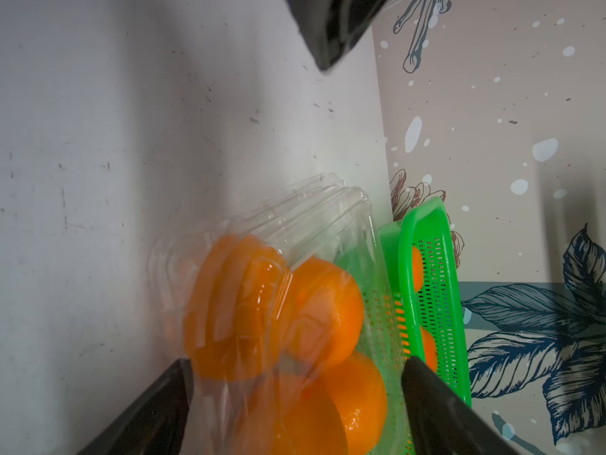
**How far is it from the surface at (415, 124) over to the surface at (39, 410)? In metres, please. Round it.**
0.59 metres.

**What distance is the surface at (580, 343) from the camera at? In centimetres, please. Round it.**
41 centimetres.

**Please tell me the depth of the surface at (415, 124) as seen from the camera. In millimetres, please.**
514 millimetres.

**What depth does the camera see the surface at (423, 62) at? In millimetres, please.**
498 millimetres.

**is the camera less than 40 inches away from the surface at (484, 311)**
Yep.

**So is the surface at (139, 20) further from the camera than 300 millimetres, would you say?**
Nope.

